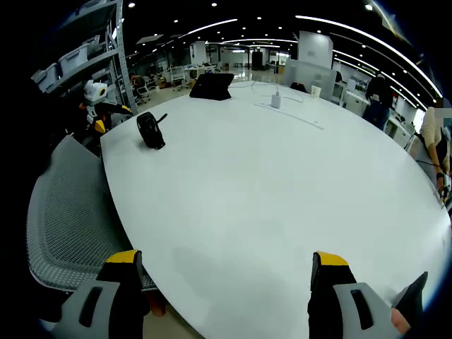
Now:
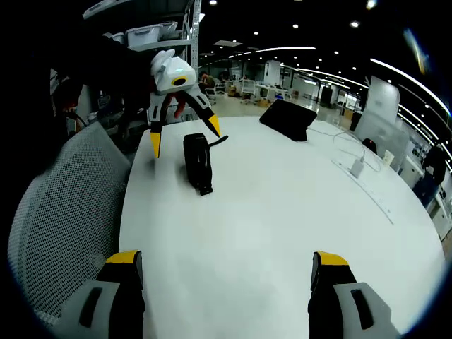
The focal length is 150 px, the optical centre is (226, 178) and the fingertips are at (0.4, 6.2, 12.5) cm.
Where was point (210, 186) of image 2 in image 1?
[163, 142]
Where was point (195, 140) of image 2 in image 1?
[146, 117]
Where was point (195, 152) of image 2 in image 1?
[148, 123]
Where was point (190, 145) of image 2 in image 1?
[143, 121]
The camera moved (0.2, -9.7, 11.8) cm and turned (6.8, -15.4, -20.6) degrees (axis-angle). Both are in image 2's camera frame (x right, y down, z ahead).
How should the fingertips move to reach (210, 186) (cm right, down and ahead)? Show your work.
In image 1: (163, 142)
Lens distortion: too large to triangulate
Depth ~ 27.2 cm
Right of the camera ~ -3.0 cm
Down from the camera ~ 1.3 cm
Offset = (right, down, depth) - fingertips = (-3.0, 1.3, 27.2) - (0.4, 6.2, 12.5) = (-3.4, -4.9, 14.7) cm
Between the fingers? no
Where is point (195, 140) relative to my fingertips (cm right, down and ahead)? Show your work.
In image 1: (146, 117)
Lens distortion: too large to triangulate
Depth ~ 25.7 cm
Right of the camera ~ -5.5 cm
Down from the camera ~ -6.7 cm
Offset = (right, down, depth) - fingertips = (-5.5, -6.7, 25.7) - (0.4, 6.2, 12.5) = (-5.9, -12.9, 13.2) cm
Between the fingers? no
